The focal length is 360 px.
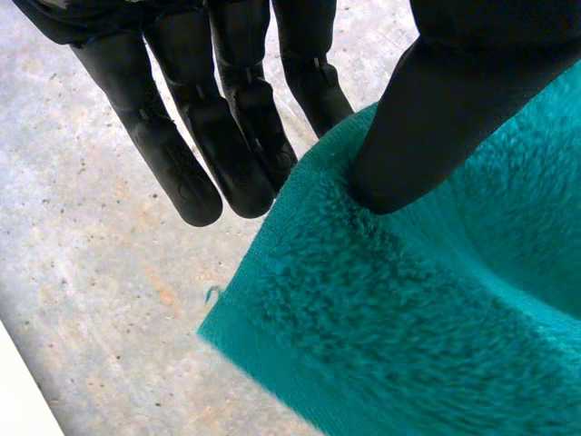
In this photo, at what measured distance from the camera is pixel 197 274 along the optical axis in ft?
1.824

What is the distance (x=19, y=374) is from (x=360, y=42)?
77.8 centimetres

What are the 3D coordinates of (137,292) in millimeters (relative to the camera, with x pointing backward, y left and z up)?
(-563, 244, -114)

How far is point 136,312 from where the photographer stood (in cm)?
55.6

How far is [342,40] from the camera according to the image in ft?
2.072

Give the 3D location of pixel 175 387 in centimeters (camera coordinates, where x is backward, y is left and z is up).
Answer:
(-52.4, 17.1, -24.6)

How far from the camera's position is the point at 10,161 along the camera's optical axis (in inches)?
26.24

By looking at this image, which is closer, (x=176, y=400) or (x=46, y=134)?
(x=176, y=400)

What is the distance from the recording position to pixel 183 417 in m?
0.514

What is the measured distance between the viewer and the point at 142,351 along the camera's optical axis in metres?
0.541

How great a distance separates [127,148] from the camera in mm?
630

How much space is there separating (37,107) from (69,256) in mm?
317

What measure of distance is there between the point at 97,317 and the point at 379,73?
0.614 m

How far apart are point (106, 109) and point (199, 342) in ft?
1.518

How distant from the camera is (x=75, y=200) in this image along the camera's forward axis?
62.3 centimetres
